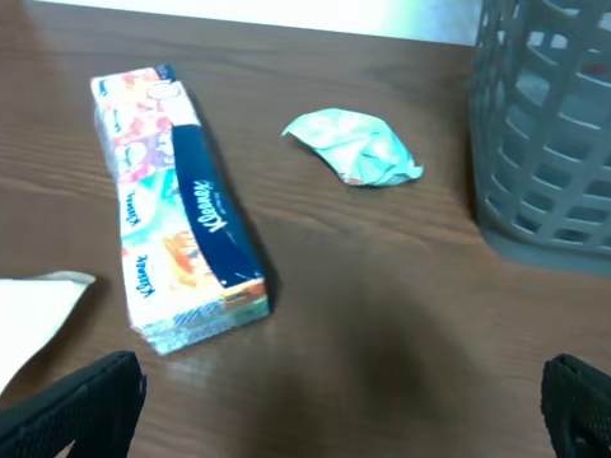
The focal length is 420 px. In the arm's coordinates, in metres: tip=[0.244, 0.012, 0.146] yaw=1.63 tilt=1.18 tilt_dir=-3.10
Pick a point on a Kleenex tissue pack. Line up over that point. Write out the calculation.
Kleenex tissue pack: pixel (192, 272)
Spot straight below the gripper: below the picture
Offset right in the picture ≈ -0.079 m
Offset up in the picture ≈ 0.099 m
Picture right, in the arm's axes = (cos(yaw), sin(yaw)) = (cos(1.63), sin(1.63)) = (-0.059, 0.998)
Picture up, in the arm's axes = (-sin(yaw), cos(yaw)) = (-0.998, -0.059)
Move = offset right * picture right + offset up * picture up = -0.079 * (-0.059, 0.998) + 0.099 * (-0.998, -0.059) = (-0.094, -0.085) m
Goal = tip + move = (0.244, 0.012) + (-0.094, -0.085) = (0.150, -0.073) m
Distance to move = sqrt((-0.094)^2 + (-0.085)^2) = 0.127 m
Lined up before moving (within 0.02 m)? 0.127 >= 0.02, so no
